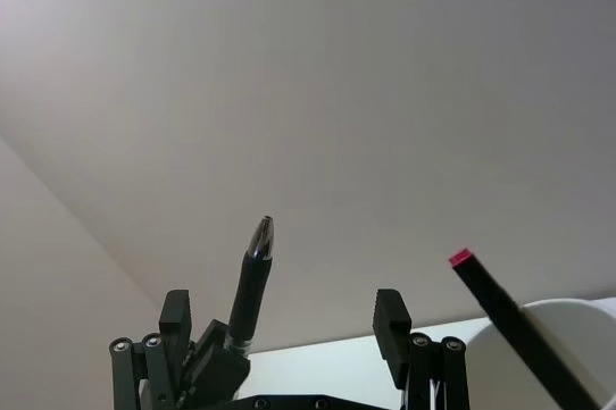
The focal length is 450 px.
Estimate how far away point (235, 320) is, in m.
0.183
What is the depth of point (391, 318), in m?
0.157
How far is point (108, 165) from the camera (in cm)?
70.1
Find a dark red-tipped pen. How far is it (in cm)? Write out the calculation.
Position in the image: (500, 308)
Opposite edges: (512, 344), (535, 326)
Apparent size = √((535 − 512)² + (344 − 326)²) = 29 px
Actual size ≈ 1.5 cm
Distance from the camera = focal length × actual size / apparent size = 450 × 1.5 / 29 = 23.3 cm
